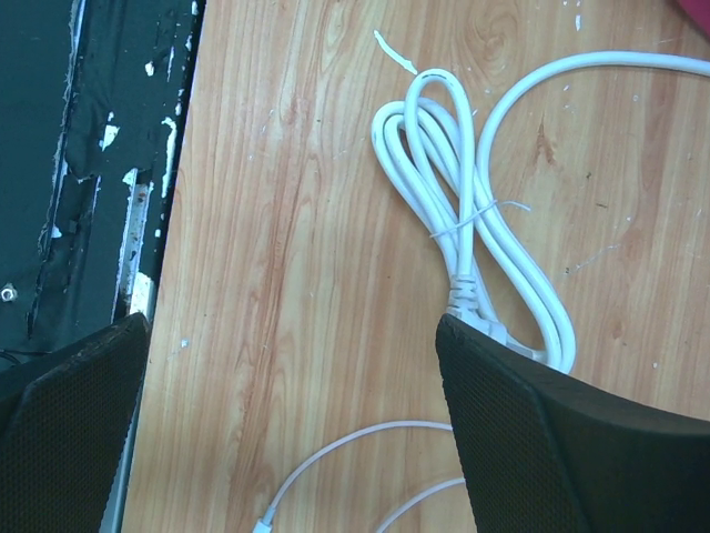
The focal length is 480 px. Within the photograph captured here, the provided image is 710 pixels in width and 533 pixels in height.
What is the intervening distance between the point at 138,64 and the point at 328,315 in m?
0.178

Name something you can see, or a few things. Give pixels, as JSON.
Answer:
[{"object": "bundled cord", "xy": [465, 221]}]

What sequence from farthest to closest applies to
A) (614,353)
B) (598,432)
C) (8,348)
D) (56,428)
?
(614,353) > (8,348) > (56,428) > (598,432)

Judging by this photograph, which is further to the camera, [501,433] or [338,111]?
[338,111]

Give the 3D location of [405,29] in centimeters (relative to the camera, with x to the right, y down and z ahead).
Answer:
(2.8, -13.5, 27.3)

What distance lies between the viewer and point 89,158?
0.834 ft

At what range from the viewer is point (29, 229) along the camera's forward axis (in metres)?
0.248

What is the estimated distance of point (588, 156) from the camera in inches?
11.16

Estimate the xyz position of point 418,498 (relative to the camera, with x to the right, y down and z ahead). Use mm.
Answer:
(35, 130, 273)

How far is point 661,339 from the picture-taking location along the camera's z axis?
288 mm

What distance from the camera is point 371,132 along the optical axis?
0.889 feet

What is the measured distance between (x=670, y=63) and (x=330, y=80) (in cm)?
19.3

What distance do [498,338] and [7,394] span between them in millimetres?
219

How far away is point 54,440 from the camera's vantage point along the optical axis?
9.1cm

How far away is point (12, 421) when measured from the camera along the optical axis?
77 millimetres

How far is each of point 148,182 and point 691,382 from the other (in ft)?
1.081

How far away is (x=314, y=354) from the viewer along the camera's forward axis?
0.878 ft

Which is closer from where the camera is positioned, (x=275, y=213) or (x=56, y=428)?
(x=56, y=428)
